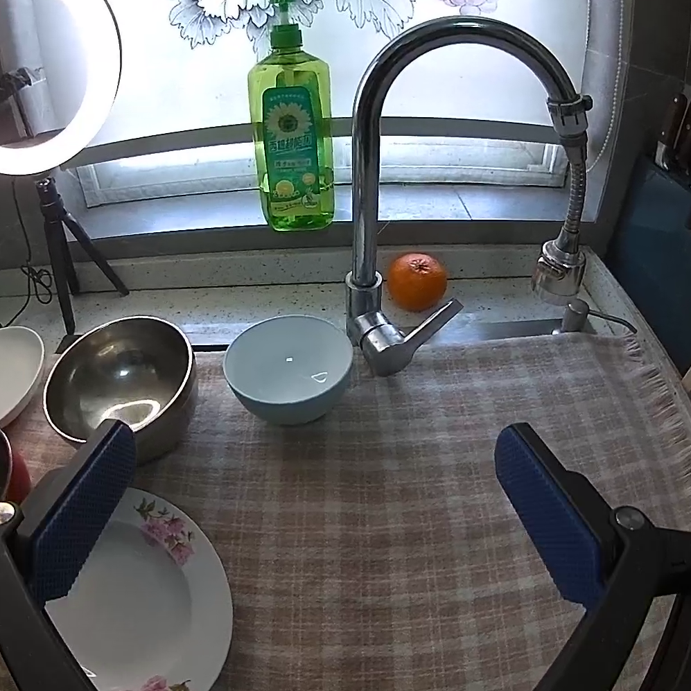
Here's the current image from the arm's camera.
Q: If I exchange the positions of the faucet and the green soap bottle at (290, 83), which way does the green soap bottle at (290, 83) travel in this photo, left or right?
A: right
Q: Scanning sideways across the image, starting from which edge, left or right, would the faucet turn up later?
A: left
